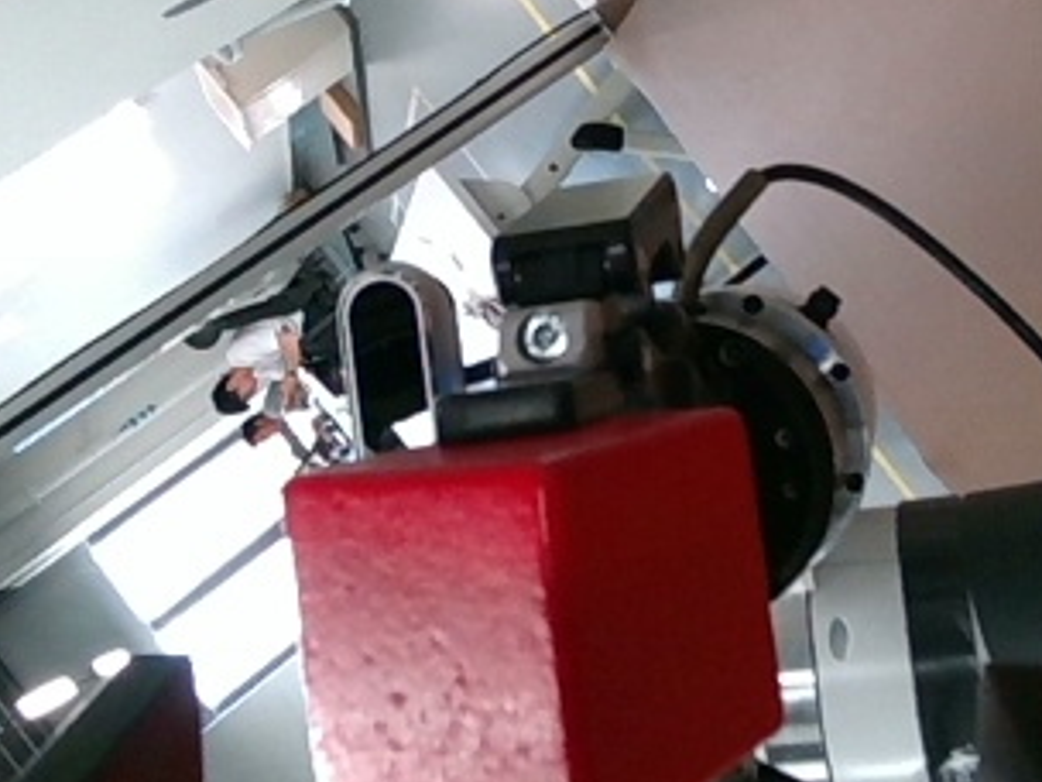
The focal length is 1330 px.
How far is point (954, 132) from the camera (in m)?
1.147
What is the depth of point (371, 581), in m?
0.186
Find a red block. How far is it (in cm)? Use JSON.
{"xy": [532, 612], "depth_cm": 17.2}
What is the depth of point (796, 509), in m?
0.343
